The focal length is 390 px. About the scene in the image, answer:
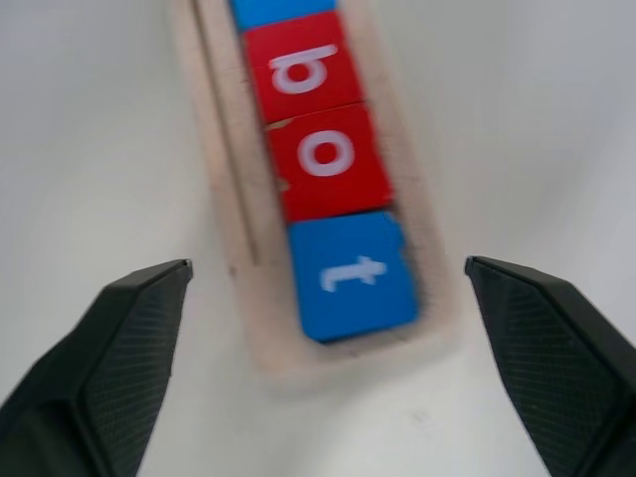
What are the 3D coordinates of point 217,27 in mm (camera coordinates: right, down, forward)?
(-30, -66, 122)

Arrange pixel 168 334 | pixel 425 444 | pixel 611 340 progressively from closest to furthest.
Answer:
1. pixel 611 340
2. pixel 168 334
3. pixel 425 444

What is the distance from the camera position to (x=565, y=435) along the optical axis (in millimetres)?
65

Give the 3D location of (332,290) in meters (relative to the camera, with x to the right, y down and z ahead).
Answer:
(0.005, 0.013, 0.097)

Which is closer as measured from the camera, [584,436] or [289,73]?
[584,436]

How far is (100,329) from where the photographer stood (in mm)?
64

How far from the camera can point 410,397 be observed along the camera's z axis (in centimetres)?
11.0

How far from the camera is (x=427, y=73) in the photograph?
4.87 inches

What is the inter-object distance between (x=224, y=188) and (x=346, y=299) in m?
0.05

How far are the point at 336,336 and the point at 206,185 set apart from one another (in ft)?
0.20

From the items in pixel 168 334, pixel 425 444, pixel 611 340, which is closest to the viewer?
pixel 611 340

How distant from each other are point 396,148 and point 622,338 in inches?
2.99

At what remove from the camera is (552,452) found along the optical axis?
0.226ft

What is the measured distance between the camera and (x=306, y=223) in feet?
0.33

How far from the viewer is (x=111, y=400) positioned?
61mm

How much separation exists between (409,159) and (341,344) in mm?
58

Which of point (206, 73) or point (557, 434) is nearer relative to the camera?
point (557, 434)

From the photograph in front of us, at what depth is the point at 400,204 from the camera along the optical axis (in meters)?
0.12

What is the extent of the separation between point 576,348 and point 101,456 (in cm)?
7.6

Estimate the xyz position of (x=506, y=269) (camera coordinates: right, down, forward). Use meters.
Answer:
(0.042, 0.007, 0.084)

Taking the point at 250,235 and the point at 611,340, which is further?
the point at 250,235

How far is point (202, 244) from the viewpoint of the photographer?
117 mm
